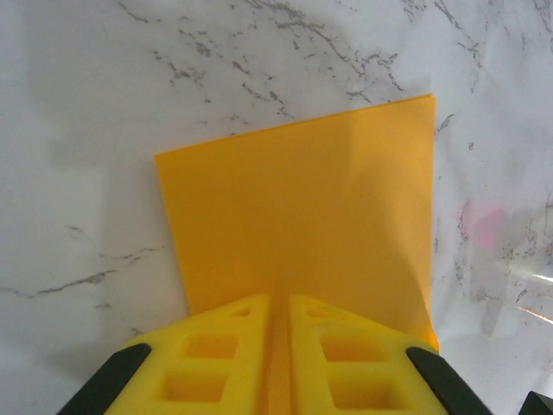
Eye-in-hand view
1. In terms of distance from the camera, does pixel (x=16, y=144) exceed pixel (x=263, y=64)? Return a boolean.
False
2. how far away is pixel (x=421, y=353) from the camera in this shot
(Unit: cm)
The depth of pixel (x=421, y=353) is 6.1 cm.
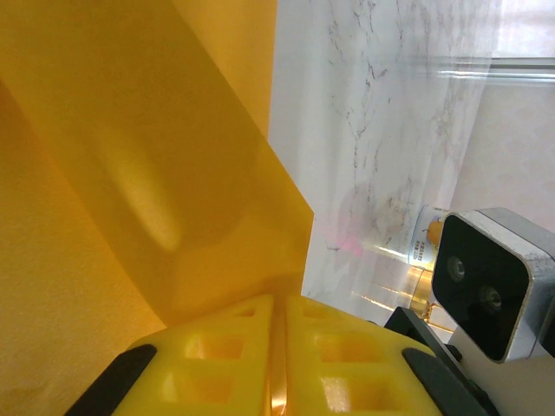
3. In terms of distance from the camera, does pixel (x=293, y=262) exceed pixel (x=324, y=167)? Return a boolean.
False
4. how far away is pixel (x=272, y=54) from the camera in this shot
(Unit: cm)
The depth of pixel (x=272, y=54) is 10.0 cm.
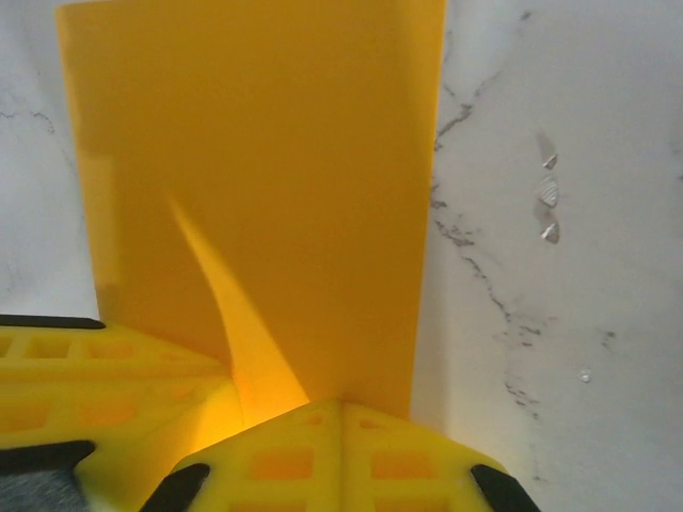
5. how far away is pixel (x=438, y=335) from the camera in this shot
(Unit: cm)
The depth of pixel (x=438, y=335) is 7.5 cm.
